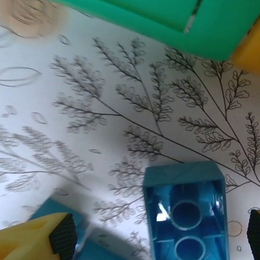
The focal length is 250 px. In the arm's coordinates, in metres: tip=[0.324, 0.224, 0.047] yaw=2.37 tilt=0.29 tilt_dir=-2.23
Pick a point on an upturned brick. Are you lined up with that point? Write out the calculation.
Upturned brick: pixel (186, 231)
Going straight down, the gripper lands at: (163, 205)
Error right in the image ≈ 0.010 m
Error up in the image ≈ -0.010 m
Image right, in the arm's axes = (cos(yaw), sin(yaw)) = (cos(2.37), sin(2.37)) = (-0.717, 0.697)
Image up, in the arm's axes = (-sin(yaw), cos(yaw)) = (-0.697, -0.717)
Move = error right × image right + error up × image up = 0.010 × (-0.717, 0.697) + (-0.010) × (-0.697, -0.717) = (0.000, 0.014) m
Target = tip + move = (0.324, 0.224) + (0.000, 0.014) = (0.324, 0.238) m
Distance to move = √(0.000² + 0.014²) = 0.014 m
Lined up (within 0.02 m)? 0.014 < 0.02, so yes
